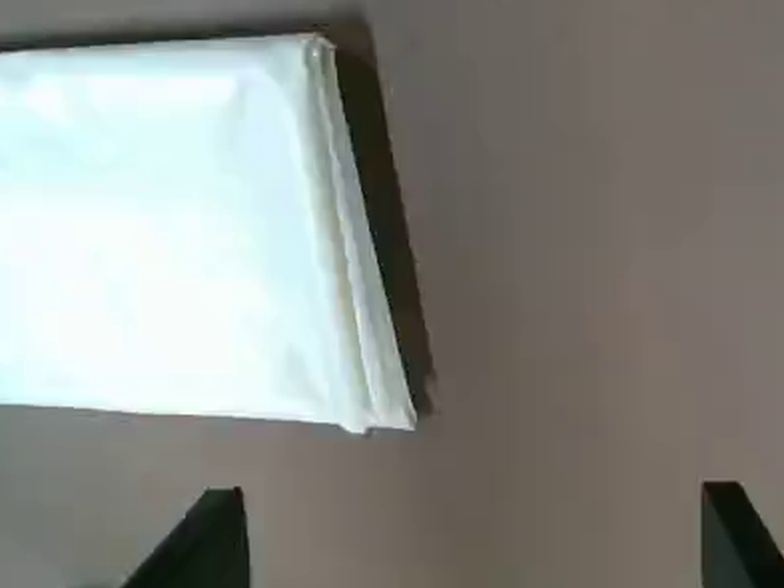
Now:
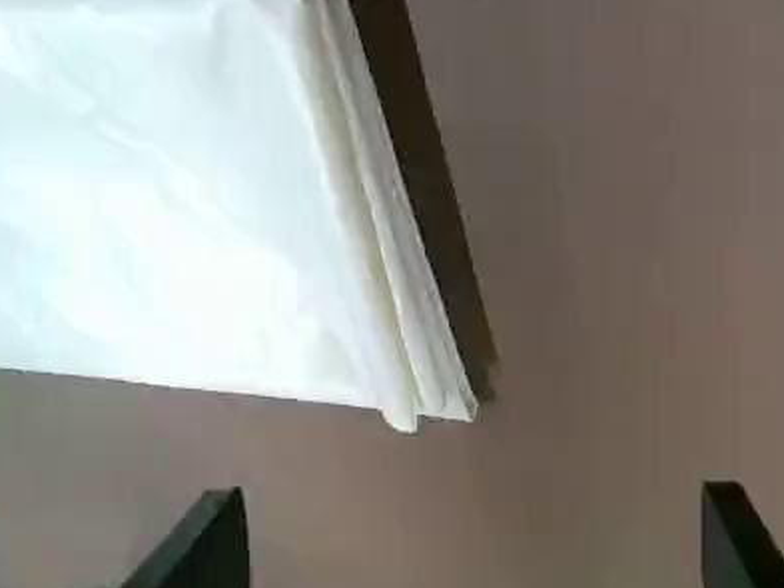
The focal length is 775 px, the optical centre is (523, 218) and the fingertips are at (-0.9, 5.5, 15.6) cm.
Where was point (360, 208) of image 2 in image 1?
[337, 250]
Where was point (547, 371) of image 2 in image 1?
[478, 386]
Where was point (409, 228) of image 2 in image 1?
[372, 266]
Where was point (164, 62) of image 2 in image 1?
[181, 125]
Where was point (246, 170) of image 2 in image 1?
[242, 217]
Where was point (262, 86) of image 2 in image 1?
[266, 146]
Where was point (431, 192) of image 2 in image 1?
[390, 237]
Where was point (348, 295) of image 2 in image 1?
[320, 325]
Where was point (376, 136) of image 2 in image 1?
[353, 190]
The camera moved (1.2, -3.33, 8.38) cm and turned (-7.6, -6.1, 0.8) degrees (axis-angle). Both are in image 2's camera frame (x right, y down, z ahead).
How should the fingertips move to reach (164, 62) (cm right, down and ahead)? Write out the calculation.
In image 1: (181, 125)
Lens distortion: small
Corrected for the turn = (181, 125) rotated by (7.6, 6.1, -0.8) degrees = (267, 29)
Disparity in x = 267 - 164 = 103 px
Pixels from centre = 267 - 523 = -256 px
Depth = (focal length * move right - pixels from centre * move ahead) / disparity = (775 * 1.2 - (-256) * 8.38) / 103 = (930 - (-2145.28)) / 103 = 3075.28 / 103 = 29.9 cm
Right of the camera: about -14.0 cm
Down from the camera: about -6.1 cm
Offset = (right, down, depth) - fingertips = (-14.0, -6.1, 29.9) - (-0.9, 5.5, 15.6) = (-13.1, -11.6, 14.3) cm
Would closing now pinch that exact spot? no
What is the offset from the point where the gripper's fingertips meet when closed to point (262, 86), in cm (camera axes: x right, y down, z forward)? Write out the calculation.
In image 1: (266, 146)
Lens distortion: small
Corrected for the turn = (266, 146) rotated by (7.6, 6.1, -0.8) degrees = (349, 47)
Disparity in x = 349 - 262 = 87 px
Pixels from centre = 349 - 523 = -174 px
Depth = (focal length * move right - pixels from centre * move ahead) / disparity = (775 * 1.2 - (-174) * 8.38) / 87 = (930 - (-1458.12)) / 87 = 2388.12 / 87 = 27.4 cm
Right of the camera = (x - centre x) * depth / focal length = (262 - 523) * 27.4 / 775 = -9.2 cm
Down from the camera = (y - centre y) * depth / focal length = (86 - 218) * 27.4 / 775 = -4.7 cm
Offset = (right, down, depth) - fingertips = (-9.2, -4.7, 27.4) - (-0.9, 5.5, 15.6) = (-8.3, -10.2, 11.8) cm
Would closing now pinch that exact spot? no
